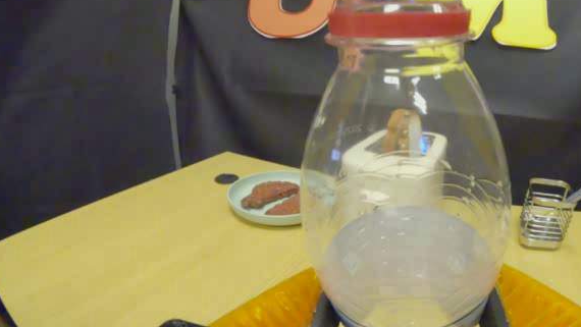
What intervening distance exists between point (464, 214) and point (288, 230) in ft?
1.507

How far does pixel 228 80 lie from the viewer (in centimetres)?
97.8

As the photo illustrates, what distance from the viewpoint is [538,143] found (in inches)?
21.86

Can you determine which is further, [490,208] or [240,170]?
[240,170]

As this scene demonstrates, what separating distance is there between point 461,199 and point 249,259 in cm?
43.0

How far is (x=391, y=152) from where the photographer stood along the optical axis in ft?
0.257

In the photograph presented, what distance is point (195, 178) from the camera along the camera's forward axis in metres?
0.761

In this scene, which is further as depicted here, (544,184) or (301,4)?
(301,4)

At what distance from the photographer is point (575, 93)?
481mm

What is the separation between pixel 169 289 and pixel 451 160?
1.456 ft

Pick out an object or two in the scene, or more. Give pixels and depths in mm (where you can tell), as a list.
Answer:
- white toaster [395, 162]: 78 mm
- wooden table [133, 266]
- orange coaster [551, 312]: 78 mm
- wire basket [545, 212]

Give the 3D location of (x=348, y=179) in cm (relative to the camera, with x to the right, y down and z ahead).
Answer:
(1.5, 0.5, 8.6)

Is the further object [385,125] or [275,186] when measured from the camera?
[275,186]

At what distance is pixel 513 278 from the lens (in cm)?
10.5

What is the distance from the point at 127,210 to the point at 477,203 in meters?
0.685

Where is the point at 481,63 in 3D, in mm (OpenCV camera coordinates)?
(392, -244, 590)

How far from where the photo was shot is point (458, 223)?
8.0 centimetres

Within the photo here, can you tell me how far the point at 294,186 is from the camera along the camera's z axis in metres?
0.627
